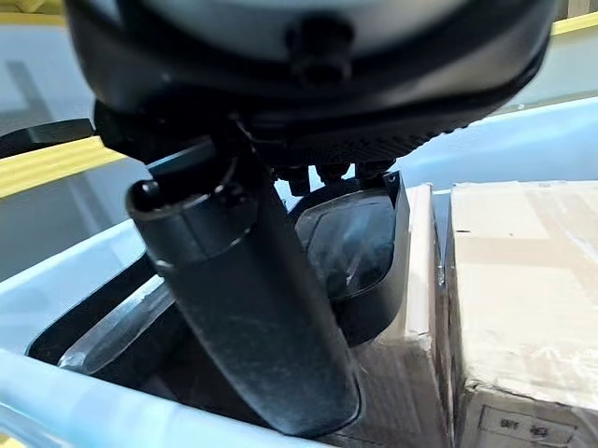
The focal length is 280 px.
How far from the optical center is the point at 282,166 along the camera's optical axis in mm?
72

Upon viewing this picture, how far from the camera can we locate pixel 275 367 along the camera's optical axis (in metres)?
0.071

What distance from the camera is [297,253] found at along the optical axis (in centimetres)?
7.0

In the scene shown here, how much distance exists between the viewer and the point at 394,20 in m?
0.043

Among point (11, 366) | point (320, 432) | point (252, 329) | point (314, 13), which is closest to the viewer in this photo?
point (314, 13)

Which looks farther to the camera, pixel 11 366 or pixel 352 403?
pixel 11 366

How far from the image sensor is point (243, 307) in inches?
2.46

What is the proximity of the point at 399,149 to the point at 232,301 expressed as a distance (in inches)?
2.08

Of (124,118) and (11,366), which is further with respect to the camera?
(11,366)

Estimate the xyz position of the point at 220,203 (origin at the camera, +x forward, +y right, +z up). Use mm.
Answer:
(54, -15, 5)

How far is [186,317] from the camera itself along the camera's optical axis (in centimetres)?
6.8

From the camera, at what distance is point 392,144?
0.211ft

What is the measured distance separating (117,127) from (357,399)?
102mm

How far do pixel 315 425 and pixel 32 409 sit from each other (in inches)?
4.98

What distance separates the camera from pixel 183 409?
11.4cm

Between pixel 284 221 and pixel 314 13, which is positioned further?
pixel 284 221

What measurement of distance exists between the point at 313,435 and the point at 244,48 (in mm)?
107

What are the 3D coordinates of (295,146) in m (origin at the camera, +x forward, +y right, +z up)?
(0.063, 0.000, 0.019)

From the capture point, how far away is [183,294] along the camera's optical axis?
6.2cm

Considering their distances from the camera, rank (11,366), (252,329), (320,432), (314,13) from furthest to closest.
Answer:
(11,366)
(320,432)
(252,329)
(314,13)

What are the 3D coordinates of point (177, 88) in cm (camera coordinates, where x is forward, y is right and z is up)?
(5.2, -2.2, 2.6)

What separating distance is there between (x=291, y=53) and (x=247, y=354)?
65 millimetres

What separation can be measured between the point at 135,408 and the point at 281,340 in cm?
9.3
